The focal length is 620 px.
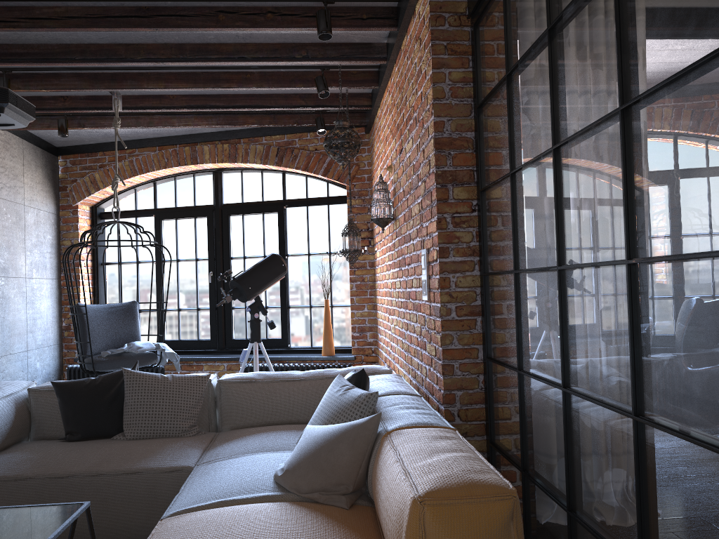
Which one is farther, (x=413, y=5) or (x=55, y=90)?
(x=55, y=90)

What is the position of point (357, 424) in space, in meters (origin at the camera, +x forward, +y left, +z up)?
(2.32, 0.01, -0.56)

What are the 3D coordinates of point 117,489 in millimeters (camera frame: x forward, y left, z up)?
(2786, 1082, -967)

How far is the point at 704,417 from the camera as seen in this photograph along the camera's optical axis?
1.25m

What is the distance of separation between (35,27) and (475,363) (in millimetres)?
2907

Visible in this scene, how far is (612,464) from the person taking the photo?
5.39ft

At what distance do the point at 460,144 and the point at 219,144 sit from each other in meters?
3.81

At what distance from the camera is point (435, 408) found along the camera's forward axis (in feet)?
9.82

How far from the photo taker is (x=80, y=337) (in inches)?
180

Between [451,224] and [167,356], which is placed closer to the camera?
[451,224]

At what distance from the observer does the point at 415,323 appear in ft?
11.6

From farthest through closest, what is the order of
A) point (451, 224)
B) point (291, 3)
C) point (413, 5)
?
point (291, 3) > point (413, 5) > point (451, 224)

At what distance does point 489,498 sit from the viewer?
5.11 ft

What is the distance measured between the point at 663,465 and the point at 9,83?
456 centimetres

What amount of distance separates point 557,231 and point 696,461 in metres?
0.84

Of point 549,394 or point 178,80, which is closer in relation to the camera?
point 549,394

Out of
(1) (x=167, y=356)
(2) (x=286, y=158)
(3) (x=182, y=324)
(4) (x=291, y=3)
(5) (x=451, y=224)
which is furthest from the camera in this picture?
(3) (x=182, y=324)

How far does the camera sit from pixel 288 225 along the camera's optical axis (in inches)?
1744

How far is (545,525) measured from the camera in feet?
7.03

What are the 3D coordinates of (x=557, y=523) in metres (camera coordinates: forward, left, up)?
(2.03, -0.65, -0.82)

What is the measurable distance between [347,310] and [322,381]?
40614 mm

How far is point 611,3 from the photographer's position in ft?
5.15

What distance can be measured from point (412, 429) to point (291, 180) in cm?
4311
